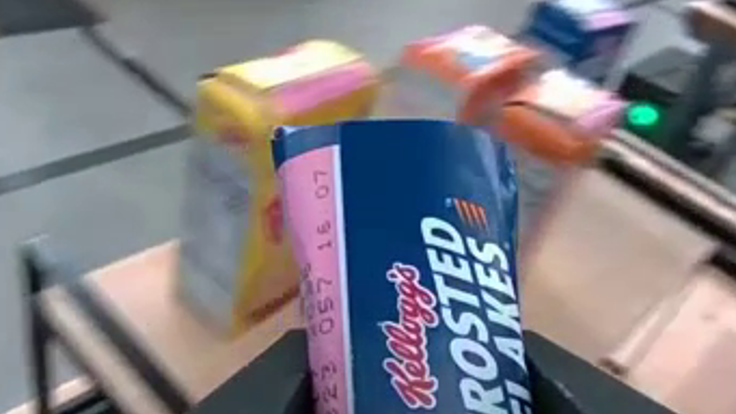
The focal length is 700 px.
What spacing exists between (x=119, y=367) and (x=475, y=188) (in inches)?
9.67

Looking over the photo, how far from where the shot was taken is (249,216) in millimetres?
285

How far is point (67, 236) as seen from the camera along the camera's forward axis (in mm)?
1776

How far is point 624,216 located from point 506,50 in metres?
0.201

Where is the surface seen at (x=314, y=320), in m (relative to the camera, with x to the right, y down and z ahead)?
(-0.007, 0.015, 0.094)

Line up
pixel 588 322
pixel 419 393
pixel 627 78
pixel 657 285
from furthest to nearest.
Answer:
1. pixel 627 78
2. pixel 657 285
3. pixel 588 322
4. pixel 419 393

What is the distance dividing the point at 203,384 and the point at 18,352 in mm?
1368

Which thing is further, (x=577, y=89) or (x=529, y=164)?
(x=577, y=89)

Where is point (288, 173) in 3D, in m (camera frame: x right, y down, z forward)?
(-0.012, -0.005, 0.107)

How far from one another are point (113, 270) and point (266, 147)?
132mm

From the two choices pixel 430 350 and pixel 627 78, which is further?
pixel 627 78

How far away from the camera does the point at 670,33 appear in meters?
4.145

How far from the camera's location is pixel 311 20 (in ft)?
10.610

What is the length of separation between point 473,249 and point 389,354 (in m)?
0.020

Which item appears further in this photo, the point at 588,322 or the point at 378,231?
the point at 588,322

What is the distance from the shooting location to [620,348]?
39.5cm

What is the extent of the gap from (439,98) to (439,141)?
24.0 cm

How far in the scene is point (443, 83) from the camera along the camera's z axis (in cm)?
33.9

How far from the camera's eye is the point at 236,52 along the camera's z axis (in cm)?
280.8

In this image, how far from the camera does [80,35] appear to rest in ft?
8.652

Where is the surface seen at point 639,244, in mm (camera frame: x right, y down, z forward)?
(187, 26, 483)

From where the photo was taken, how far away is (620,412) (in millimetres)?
76

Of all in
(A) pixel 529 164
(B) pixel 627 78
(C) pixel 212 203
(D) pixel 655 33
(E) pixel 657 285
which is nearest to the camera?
(C) pixel 212 203
